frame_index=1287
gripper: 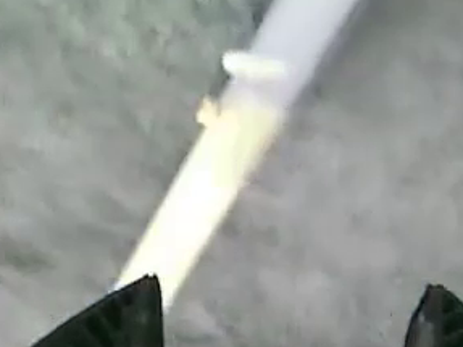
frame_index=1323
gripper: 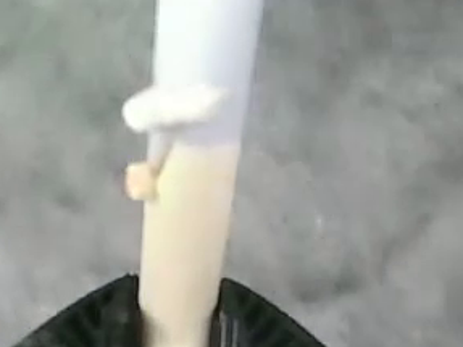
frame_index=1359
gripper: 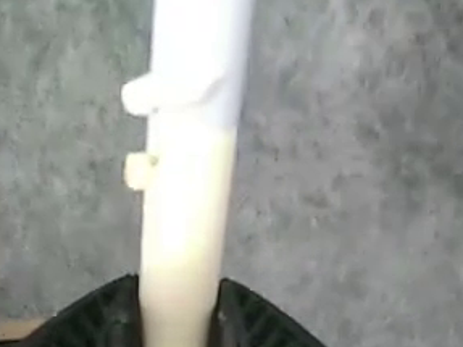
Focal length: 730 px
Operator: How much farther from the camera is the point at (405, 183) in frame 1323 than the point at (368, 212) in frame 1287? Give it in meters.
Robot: 0.030 m
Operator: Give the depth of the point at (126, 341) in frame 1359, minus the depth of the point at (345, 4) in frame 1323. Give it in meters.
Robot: -0.052 m
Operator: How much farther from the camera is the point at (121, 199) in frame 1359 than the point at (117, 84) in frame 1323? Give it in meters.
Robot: 0.042 m
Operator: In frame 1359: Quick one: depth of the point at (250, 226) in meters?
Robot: about 0.226 m
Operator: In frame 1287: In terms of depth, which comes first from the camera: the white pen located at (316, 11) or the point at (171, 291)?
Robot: the white pen located at (316, 11)
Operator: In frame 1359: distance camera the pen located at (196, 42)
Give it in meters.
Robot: about 0.105 m
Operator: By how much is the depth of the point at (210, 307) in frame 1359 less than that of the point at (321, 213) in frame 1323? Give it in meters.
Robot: 0.065 m
